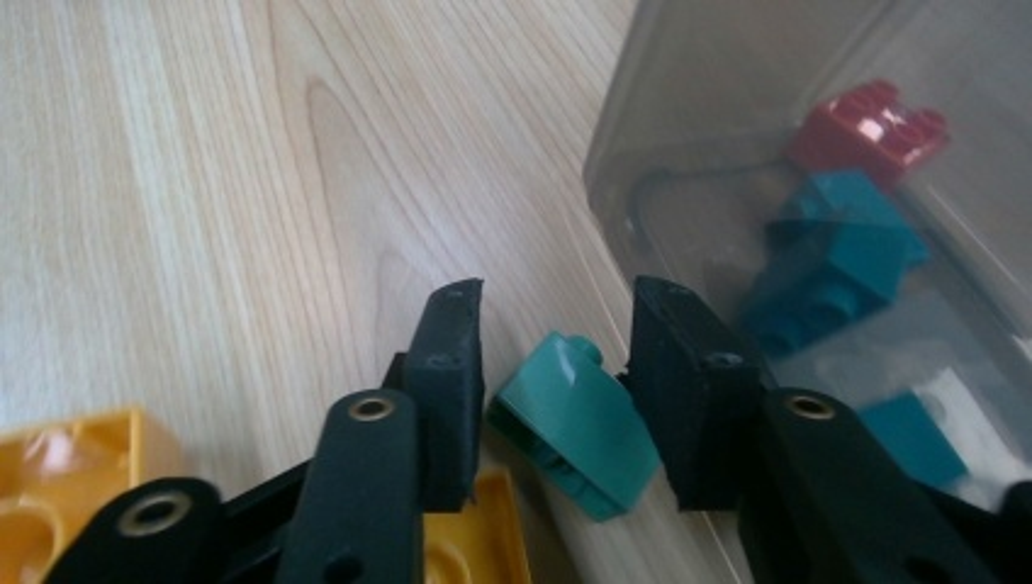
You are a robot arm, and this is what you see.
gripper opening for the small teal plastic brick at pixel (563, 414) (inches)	0.8
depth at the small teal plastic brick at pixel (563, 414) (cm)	8.8
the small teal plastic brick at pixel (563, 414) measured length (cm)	2.8
